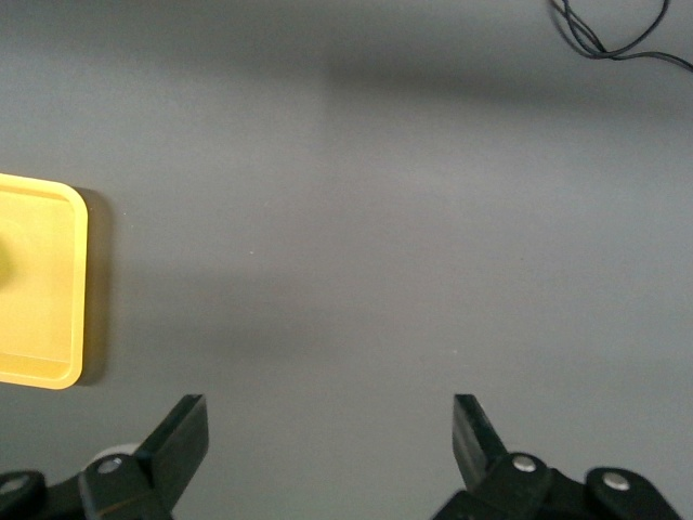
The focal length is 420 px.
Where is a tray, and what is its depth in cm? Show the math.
Position in the image: (41, 211)
Edge pixels: (43, 181), (43, 387)
Span in the image = 387 - 181 = 206 px
Actual span ≈ 26.4 cm
Depth = focal length * actual span / span in the image = 420 * 26.4 / 206 = 53.8 cm
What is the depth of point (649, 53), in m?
0.480
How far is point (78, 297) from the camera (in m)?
0.512
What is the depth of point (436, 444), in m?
0.569
